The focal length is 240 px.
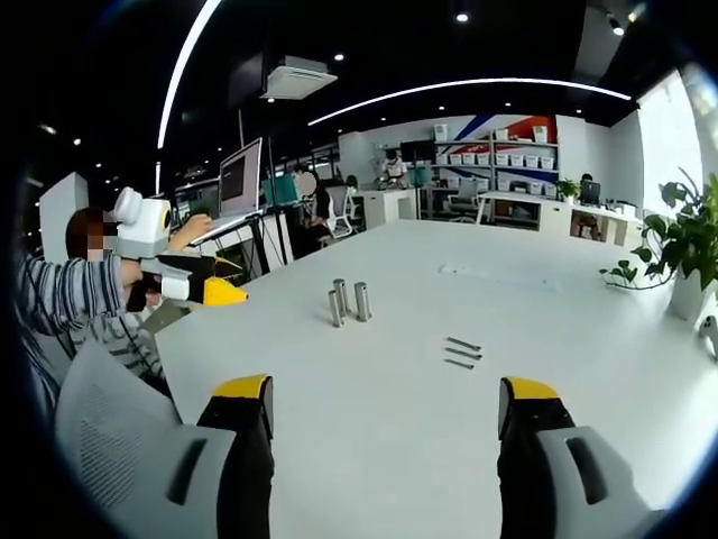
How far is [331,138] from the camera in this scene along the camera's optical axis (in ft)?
18.58

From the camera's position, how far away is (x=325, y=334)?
0.37 meters

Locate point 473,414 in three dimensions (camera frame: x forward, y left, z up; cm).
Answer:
(20.3, -10.6, -14.8)

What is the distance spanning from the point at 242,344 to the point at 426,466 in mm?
336

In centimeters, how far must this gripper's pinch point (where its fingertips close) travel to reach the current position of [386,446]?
11.9

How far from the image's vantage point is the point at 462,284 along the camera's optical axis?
48.3 cm

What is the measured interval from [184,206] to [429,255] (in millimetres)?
4646

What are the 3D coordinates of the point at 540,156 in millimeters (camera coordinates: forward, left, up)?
(3583, -3467, 2458)

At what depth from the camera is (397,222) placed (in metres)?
1.17

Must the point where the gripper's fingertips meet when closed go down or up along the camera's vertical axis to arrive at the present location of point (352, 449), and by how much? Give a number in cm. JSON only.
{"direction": "down", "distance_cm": 10.6}

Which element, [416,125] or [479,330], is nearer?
[479,330]

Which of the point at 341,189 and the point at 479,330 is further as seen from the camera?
the point at 341,189

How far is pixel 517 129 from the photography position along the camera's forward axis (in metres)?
3.83

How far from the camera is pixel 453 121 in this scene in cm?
469.1

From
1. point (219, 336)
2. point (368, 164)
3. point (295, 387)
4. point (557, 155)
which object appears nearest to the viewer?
point (295, 387)

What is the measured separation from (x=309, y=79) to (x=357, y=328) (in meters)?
3.69

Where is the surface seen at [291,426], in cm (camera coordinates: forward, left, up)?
(20.8, 8.9, -16.4)

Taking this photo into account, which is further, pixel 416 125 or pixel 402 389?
pixel 416 125

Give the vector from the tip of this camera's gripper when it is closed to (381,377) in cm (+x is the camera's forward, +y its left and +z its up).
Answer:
(14.8, -0.6, -6.5)

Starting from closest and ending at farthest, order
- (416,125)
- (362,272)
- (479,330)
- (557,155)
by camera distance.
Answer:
(479,330)
(362,272)
(557,155)
(416,125)

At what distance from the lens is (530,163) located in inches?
147.98

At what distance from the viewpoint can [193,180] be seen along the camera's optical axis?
3.80 meters

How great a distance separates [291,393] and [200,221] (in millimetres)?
546

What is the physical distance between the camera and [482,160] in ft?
14.37

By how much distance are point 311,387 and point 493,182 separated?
5346 millimetres

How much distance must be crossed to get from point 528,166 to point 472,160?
1294mm

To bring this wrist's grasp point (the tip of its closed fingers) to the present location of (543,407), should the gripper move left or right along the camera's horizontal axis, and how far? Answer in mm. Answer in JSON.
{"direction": "right", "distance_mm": 86}
